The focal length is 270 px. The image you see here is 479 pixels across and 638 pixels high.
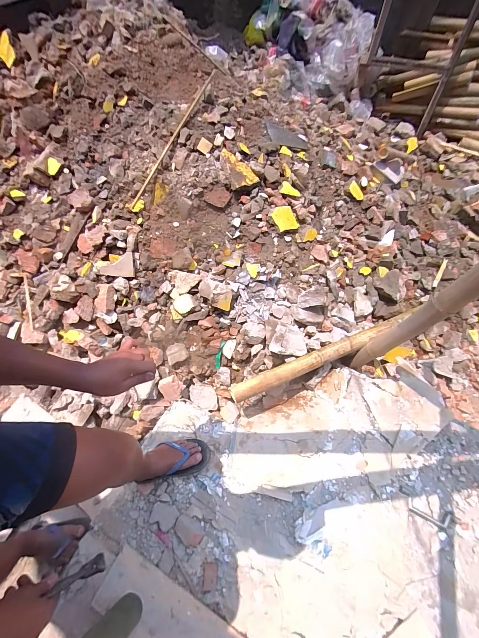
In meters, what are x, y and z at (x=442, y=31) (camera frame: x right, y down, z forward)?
(1.095, -1.547, 1.463)

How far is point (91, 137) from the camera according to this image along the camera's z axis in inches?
46.81

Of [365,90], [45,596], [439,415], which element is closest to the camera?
[45,596]

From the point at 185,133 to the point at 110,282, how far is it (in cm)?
68.4

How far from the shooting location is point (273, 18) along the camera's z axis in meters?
1.481

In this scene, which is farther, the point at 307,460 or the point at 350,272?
the point at 350,272

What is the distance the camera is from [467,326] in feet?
4.150

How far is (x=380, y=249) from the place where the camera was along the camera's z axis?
118.4cm

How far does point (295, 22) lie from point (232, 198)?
3.775 feet

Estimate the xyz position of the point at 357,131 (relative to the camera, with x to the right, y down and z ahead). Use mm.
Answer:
(666, -1054, 1527)

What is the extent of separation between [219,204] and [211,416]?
85.0 cm

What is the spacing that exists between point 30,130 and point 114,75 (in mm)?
439

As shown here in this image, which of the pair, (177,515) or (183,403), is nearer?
(177,515)

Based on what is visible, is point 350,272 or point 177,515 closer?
point 177,515

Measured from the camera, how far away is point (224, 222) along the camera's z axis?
1.134 m

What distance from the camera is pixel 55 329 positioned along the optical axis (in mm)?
1139

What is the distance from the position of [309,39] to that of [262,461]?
213.3 centimetres

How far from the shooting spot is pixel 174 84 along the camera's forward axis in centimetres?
116.4

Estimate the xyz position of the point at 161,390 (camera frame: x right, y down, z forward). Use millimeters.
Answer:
(-299, 276, 1042)

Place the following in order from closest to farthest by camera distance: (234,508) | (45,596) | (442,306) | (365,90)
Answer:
(45,596), (442,306), (234,508), (365,90)

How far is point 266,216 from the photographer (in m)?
1.126

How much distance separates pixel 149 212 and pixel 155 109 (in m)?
0.430

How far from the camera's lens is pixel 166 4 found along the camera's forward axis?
1532mm
